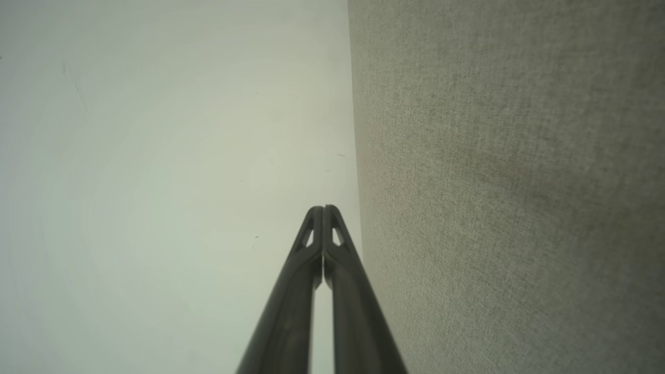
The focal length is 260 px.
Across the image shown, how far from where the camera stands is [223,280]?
2.255 feet

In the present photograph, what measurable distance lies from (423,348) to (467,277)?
0.366 feet

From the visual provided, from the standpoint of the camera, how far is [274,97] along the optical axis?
507mm

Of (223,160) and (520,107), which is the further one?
(223,160)

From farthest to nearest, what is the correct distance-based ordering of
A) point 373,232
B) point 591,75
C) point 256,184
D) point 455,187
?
point 256,184 > point 373,232 > point 455,187 > point 591,75

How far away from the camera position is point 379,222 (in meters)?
0.278

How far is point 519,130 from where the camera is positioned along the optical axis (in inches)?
4.02

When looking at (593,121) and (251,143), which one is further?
(251,143)

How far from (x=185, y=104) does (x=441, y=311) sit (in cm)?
53.4

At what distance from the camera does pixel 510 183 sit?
0.111m

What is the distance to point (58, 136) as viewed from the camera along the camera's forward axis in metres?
0.472

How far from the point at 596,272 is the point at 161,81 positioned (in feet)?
1.963

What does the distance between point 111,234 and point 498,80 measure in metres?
0.764

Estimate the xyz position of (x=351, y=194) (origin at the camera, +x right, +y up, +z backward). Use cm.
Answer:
(5.0, -1.8, -62.8)

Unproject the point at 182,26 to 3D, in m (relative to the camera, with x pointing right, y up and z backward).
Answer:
(-0.259, 0.280, -0.432)

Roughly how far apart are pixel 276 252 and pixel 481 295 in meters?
0.590

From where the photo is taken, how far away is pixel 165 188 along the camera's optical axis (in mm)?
553

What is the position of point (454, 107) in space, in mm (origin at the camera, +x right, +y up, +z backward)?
(65, 43, -135)

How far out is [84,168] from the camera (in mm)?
507

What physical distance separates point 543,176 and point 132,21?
59.6 centimetres

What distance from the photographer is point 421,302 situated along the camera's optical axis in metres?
0.209

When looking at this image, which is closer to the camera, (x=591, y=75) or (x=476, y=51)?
(x=591, y=75)

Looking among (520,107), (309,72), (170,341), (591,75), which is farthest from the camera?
(170,341)
